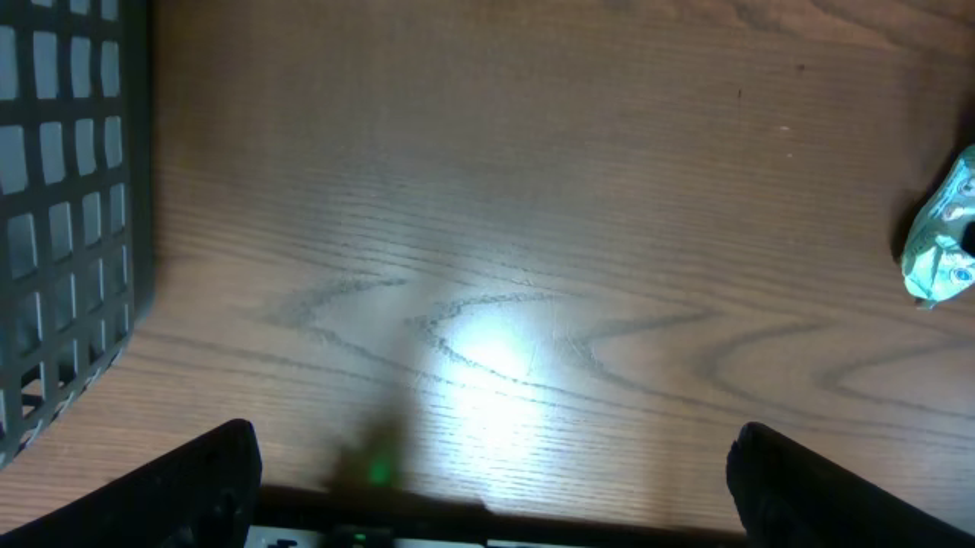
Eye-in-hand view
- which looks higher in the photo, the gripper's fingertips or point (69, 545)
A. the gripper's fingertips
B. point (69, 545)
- A
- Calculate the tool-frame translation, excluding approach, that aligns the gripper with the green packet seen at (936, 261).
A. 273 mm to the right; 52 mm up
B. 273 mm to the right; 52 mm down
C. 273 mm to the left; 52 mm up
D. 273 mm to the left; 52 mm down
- B
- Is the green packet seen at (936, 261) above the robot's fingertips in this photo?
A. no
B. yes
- B
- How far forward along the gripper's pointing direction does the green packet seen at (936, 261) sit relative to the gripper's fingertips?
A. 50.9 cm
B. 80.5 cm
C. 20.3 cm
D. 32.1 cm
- C
